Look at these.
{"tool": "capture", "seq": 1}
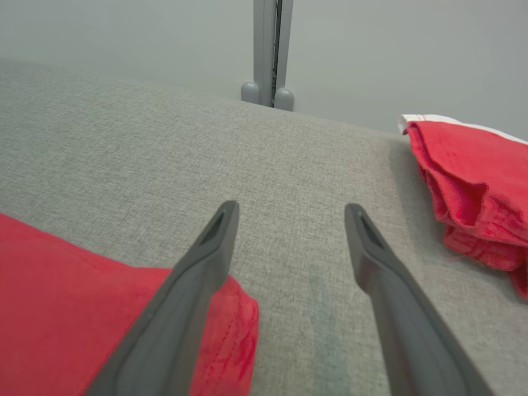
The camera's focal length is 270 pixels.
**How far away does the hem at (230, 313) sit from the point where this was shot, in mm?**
~111 mm

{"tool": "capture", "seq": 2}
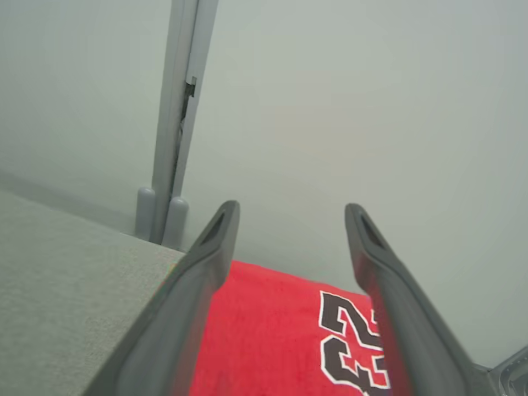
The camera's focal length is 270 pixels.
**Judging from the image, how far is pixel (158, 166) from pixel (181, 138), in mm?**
~90 mm

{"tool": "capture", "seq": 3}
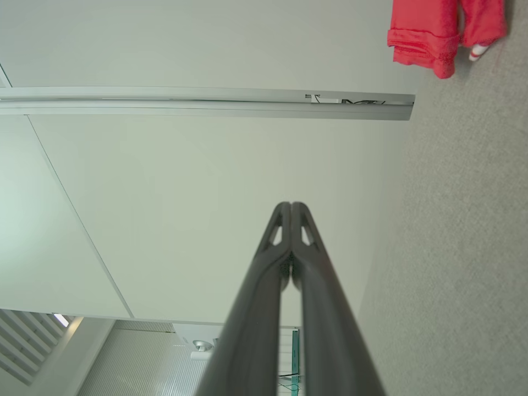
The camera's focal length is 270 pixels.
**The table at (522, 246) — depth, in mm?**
~150 mm

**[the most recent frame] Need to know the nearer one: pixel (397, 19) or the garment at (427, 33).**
The garment at (427, 33)

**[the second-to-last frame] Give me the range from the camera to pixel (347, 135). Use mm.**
~486 mm

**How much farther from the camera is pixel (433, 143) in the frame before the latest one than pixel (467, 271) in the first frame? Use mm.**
322 mm

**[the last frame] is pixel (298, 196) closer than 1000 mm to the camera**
Yes

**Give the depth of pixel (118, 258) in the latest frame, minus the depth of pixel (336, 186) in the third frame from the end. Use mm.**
903 mm

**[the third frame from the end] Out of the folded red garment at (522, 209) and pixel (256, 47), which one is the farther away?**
Pixel (256, 47)

